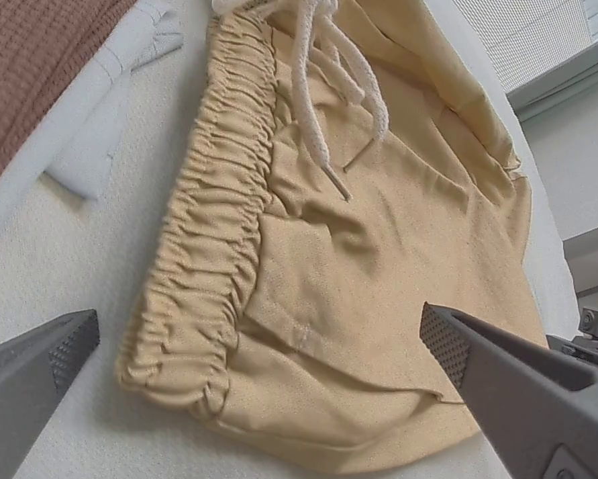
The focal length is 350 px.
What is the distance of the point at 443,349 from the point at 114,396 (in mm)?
86

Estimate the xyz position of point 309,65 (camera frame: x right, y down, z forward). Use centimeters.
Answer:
(0.6, -7.6, 14.0)

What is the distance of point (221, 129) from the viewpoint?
10.4 centimetres

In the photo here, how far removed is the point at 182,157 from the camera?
0.110 metres

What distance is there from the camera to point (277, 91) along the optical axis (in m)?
0.125

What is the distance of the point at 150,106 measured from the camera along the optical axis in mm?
103

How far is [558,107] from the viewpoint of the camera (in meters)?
1.635

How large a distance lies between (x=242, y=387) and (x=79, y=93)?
9.1 cm

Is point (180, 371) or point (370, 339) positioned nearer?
point (180, 371)

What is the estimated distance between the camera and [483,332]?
0.082m

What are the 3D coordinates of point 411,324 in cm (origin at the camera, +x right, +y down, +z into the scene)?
(5.2, 4.1, 16.5)

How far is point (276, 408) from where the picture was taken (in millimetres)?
98

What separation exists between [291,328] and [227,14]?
0.368 feet

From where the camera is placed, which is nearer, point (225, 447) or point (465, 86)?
point (225, 447)

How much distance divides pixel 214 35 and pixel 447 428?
0.679 ft

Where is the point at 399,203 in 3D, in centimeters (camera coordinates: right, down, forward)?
(6.0, -2.0, 20.5)

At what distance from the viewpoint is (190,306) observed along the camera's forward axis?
0.088 metres

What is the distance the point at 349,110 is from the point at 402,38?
0.219 feet

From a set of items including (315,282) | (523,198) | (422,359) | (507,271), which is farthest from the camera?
(523,198)

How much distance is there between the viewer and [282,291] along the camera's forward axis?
0.354 ft

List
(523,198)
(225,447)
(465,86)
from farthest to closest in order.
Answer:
1. (523,198)
2. (465,86)
3. (225,447)

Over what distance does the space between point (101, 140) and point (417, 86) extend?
20.6 centimetres

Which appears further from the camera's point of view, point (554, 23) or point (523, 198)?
point (554, 23)
